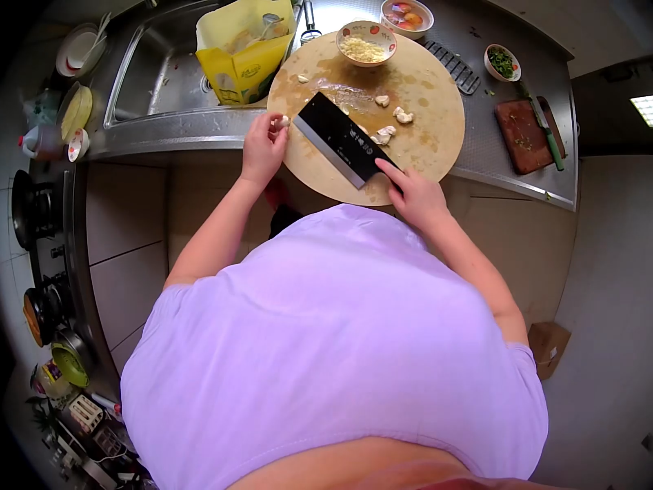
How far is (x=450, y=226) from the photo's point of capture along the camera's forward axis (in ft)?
1.203

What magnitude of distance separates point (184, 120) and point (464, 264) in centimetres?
67.5

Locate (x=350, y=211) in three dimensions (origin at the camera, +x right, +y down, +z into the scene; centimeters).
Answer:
(3.9, -5.6, 41.7)

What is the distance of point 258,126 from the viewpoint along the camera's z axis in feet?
1.197

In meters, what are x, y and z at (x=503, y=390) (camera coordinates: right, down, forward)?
(0.151, 0.129, 0.151)

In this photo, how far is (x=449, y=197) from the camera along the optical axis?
3.977 ft

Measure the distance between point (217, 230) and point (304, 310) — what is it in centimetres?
22.1

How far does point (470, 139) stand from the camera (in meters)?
0.483

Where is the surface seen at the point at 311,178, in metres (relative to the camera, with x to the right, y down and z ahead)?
(-0.030, -0.122, 0.455)

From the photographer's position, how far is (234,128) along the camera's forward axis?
1.630 feet

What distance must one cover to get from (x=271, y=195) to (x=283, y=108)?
799 mm

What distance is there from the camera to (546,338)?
127.4 cm

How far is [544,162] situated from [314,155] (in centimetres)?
60.7

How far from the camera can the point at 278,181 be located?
4.127 feet

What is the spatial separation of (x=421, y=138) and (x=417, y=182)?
5.01 inches

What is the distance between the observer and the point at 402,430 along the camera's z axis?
124mm

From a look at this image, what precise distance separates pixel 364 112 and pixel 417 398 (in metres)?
0.459

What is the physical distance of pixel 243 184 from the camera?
0.374 m

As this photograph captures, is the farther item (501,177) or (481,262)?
(501,177)

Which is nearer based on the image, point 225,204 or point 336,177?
point 225,204
